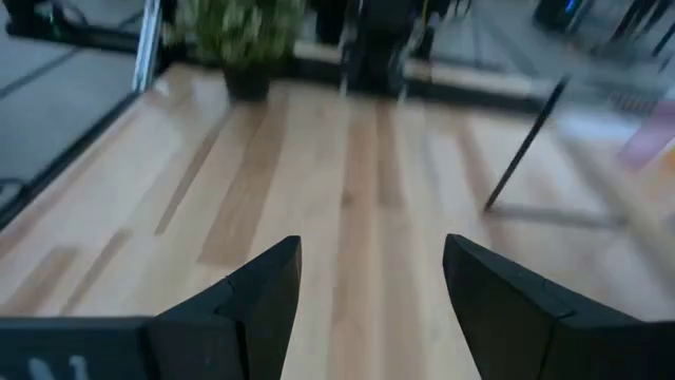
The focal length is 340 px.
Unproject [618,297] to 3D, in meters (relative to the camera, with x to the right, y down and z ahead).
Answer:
(0.300, 0.115, 0.366)

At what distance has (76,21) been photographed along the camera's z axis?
0.64 metres

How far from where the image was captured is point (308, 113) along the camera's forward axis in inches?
21.88

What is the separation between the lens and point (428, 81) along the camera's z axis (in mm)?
681

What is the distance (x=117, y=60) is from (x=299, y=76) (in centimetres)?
32.3

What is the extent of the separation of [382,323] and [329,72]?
1.588 feet

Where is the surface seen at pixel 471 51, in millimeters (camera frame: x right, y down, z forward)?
(1279, -1373, 3336)

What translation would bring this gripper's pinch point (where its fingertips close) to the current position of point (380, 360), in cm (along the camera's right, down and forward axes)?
(2.1, 12.3, 17.4)

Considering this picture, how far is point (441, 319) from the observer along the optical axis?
31.9 cm

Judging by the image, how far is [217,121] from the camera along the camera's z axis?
506 mm

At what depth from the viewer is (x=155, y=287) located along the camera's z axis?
0.30 metres

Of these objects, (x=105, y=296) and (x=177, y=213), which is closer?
(x=105, y=296)

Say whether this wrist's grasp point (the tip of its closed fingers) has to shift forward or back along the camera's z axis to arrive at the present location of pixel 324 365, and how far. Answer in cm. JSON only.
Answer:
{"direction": "forward", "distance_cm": 16.5}

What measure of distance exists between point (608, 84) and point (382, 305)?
4024 mm

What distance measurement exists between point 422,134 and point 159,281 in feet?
1.39

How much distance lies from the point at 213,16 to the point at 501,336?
18.47 inches

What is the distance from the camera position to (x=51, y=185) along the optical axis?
37.1 cm

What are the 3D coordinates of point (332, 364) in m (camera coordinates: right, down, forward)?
(-0.007, 0.141, 0.276)

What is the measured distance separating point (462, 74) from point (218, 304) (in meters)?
0.78

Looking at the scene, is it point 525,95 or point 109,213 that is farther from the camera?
point 525,95

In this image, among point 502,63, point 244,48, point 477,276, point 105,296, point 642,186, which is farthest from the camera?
point 502,63

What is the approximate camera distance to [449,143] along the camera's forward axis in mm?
549

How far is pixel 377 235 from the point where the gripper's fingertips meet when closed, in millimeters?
278

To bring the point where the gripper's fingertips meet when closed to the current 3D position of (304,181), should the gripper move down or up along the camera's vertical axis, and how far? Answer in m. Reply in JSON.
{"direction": "up", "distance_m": 0.031}

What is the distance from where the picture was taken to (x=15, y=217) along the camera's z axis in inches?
13.17

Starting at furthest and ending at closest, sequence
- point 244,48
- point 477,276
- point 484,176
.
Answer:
point 484,176 → point 244,48 → point 477,276

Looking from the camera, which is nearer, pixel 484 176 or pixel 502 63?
pixel 484 176
